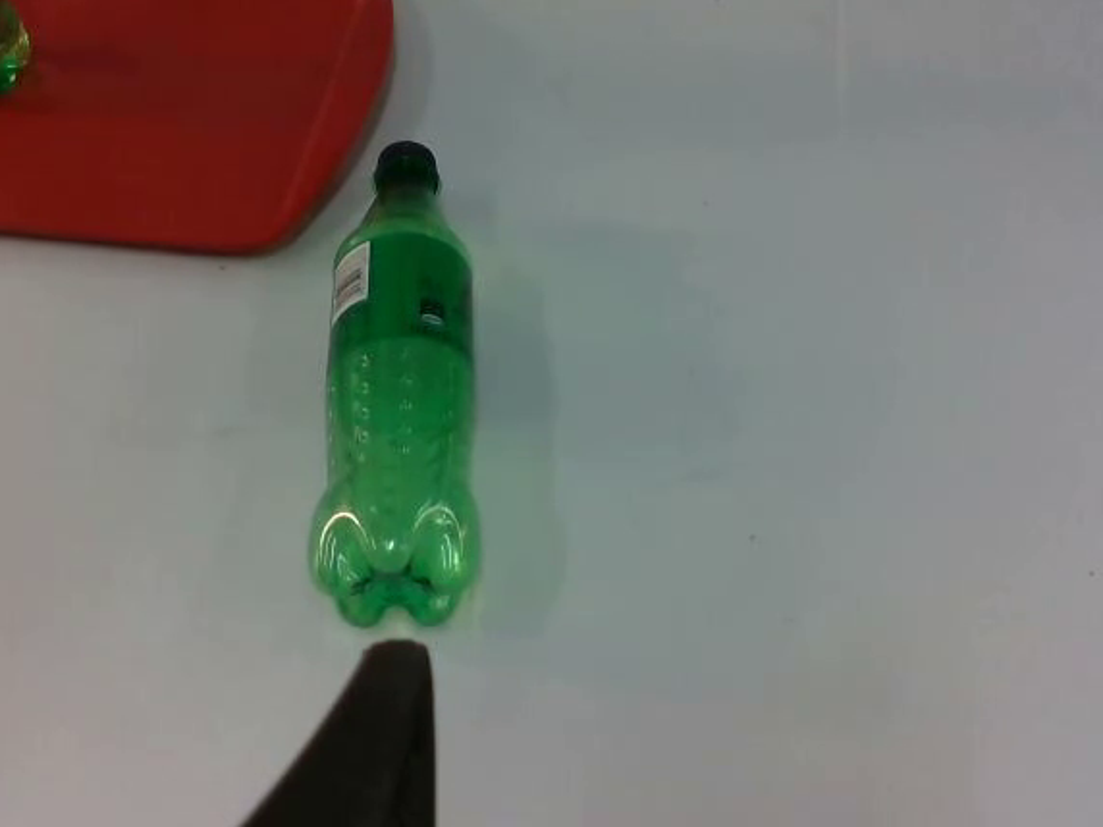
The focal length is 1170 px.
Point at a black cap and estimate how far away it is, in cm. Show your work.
Pixel: (405, 162)
Endpoints: (377, 165), (436, 167)
Apparent size = √((436 - 377)² + (167 - 165)²) = 59 px
True size ≈ 2.8 cm
Distance = focal length · true size / apparent size = 1170 · 2.8 / 59 = 55.5 cm
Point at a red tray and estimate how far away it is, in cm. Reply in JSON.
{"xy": [197, 95], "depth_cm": 64.6}
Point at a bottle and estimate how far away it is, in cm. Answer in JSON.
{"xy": [394, 536], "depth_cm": 40.7}
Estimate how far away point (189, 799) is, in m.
0.400
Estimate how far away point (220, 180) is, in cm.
60.0
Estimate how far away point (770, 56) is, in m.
0.668
